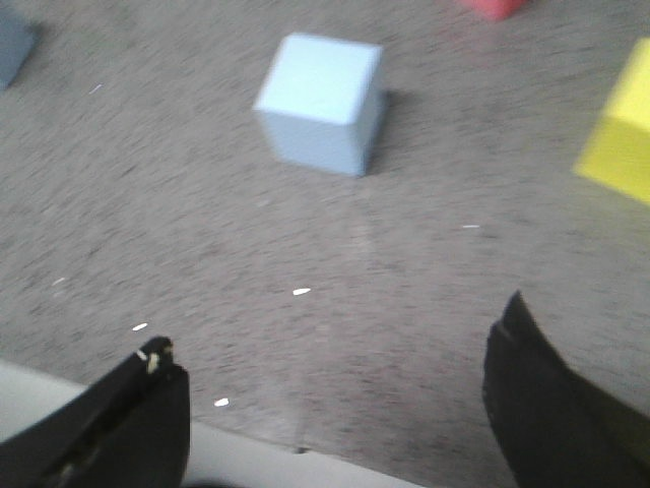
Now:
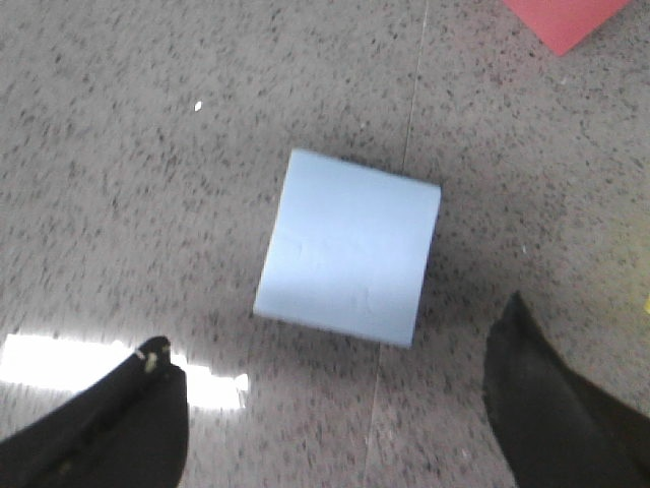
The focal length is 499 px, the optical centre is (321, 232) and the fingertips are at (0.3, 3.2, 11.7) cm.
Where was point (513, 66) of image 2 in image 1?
[461, 29]
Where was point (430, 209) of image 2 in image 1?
[369, 57]
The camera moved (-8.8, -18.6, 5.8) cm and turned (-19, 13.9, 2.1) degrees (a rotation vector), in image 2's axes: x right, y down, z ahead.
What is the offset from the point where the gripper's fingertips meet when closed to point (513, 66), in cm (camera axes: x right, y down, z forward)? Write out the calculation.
Match in image 1: (461, 29)
Lens distortion: small
With the camera's turn undone = (461, 29) rotated by (19, -13.9, -2.1) degrees = (340, -194)
Disparity in y = -194 - 66 = -260 px
Pixels from centre = -194 - 232 = -426 px
Depth = (focal length * move down - pixels from centre * move ahead) / disparity = (499 * (-18.6) - (-426) * 5.8) / (-260) = (-9281.4 - (-2470.8)) / (-260) = -6810.6 / (-260) = 26.2 cm
Right of the camera = (x - centre x) * depth / focal length = (513 - 321) * 26.2 / 499 = 10.1 cm
Down from the camera = (y - centre y) * depth / focal length = (66 - 232) * 26.2 / 499 = -8.7 cm
Offset = (right, down, depth) - fingertips = (10.1, -8.7, 26.2) - (0.3, 3.2, 11.7) = (9.8, -11.9, 14.5) cm
Between the fingers? no
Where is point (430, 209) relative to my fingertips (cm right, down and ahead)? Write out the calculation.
Match in image 1: (369, 57)
Lens distortion: small
With the camera's turn undone = (369, 57) rotated by (19, -13.9, -2.1) degrees = (232, -165)
Disparity in y = -165 - 209 = -374 px
Pixels from centre = -165 - 232 = -397 px
Depth = (focal length * move down - pixels from centre * move ahead) / disparity = (499 * (-18.6) - (-397) * 5.8) / (-374) = (-9281.4 - (-2302.6)) / (-374) = -6978.8 / (-374) = 18.7 cm
Right of the camera = (x - centre x) * depth / focal length = (430 - 321) * 18.7 / 499 = 4.1 cm
Down from the camera = (y - centre y) * depth / focal length = (209 - 232) * 18.7 / 499 = -0.9 cm
Offset = (right, down, depth) - fingertips = (4.1, -0.9, 18.7) - (0.3, 3.2, 11.7) = (3.8, -4.1, 7.0) cm
Between the fingers? no
